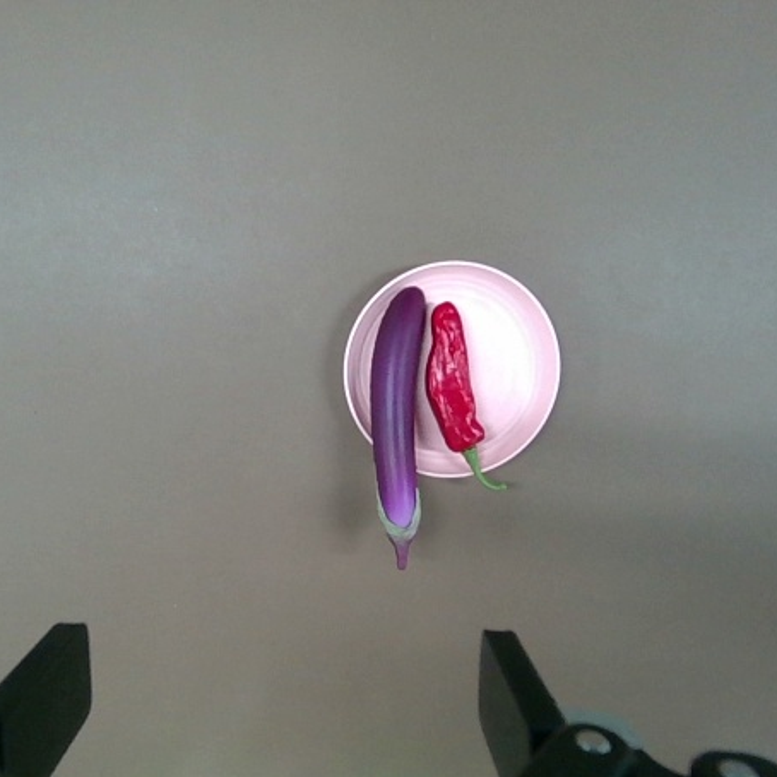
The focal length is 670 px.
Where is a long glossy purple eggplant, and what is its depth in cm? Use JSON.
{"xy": [396, 358], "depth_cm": 57.2}
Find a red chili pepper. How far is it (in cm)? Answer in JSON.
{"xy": [449, 363], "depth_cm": 58.9}
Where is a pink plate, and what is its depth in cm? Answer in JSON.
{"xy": [505, 324], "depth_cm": 62.2}
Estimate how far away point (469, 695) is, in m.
0.686
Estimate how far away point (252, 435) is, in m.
0.642
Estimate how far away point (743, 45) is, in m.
0.591
